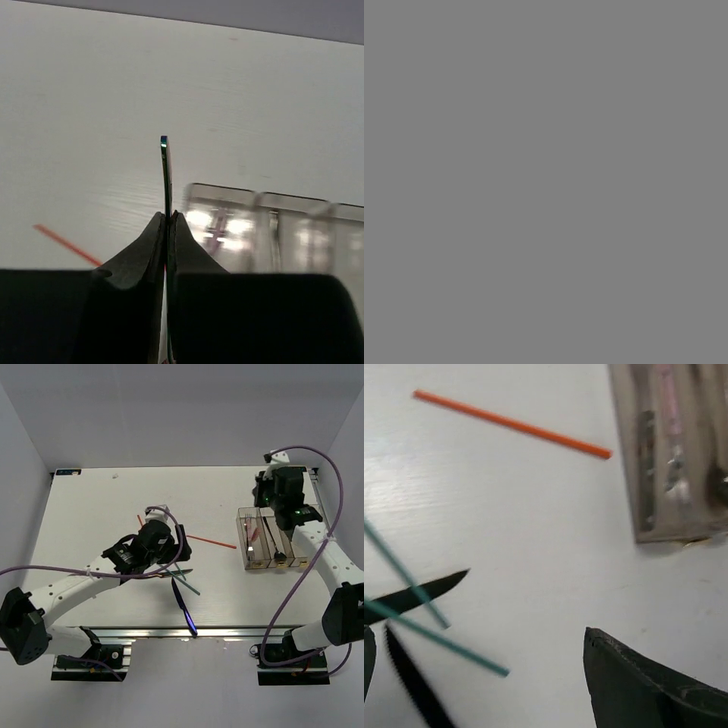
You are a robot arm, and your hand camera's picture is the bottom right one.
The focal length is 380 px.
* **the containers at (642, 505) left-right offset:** Right 15.4 cm.
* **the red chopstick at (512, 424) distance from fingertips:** 23.2 cm.
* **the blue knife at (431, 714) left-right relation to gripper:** Left.
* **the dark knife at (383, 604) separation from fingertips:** 15.4 cm.
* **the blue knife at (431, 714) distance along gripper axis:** 3.5 cm.
